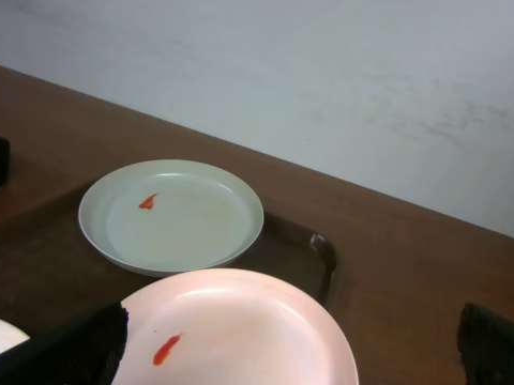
How far sideways must you move the gripper to be aligned with the tray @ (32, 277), in metres? Return JSON. Use signs: + is right. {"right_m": -0.218}
Along the tool's pointing axis, how far past the tip is the tray, in metres? Return JSON. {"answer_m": 0.159}
